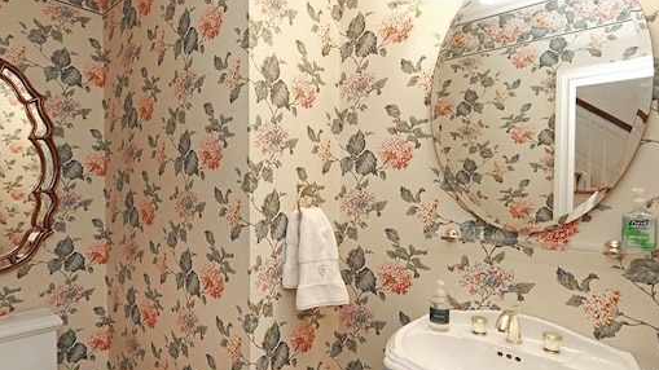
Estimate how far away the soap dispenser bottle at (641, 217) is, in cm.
103.6
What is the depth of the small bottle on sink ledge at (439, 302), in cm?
131.8
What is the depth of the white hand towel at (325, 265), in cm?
145.3
